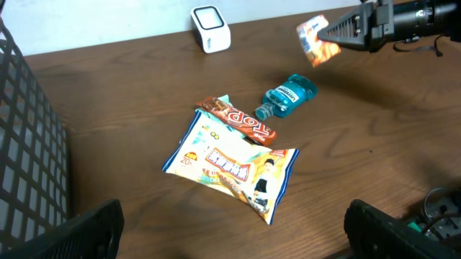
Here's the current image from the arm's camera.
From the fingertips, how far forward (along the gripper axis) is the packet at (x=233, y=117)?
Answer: 14.8 inches.
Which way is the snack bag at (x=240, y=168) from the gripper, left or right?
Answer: Right.
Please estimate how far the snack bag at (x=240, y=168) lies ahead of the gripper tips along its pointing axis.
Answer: 10.9 inches.
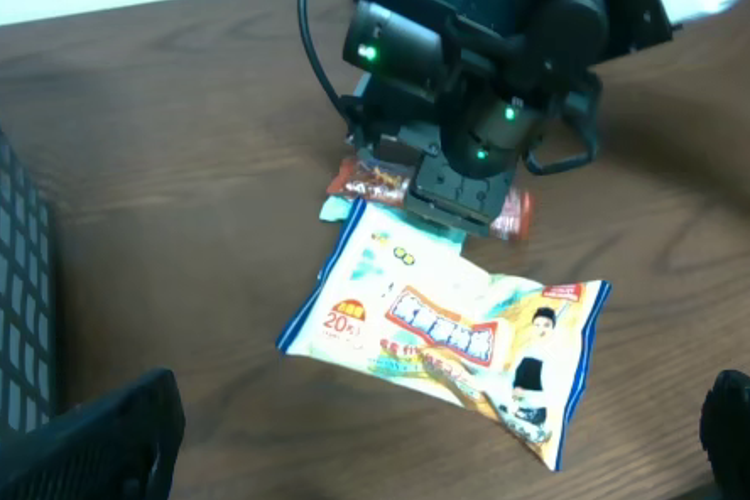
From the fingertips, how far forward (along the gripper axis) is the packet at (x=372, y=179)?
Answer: 14.7 inches.
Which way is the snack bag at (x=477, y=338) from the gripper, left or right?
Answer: Right.
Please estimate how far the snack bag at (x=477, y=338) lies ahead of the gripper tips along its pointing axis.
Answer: 9.6 inches.
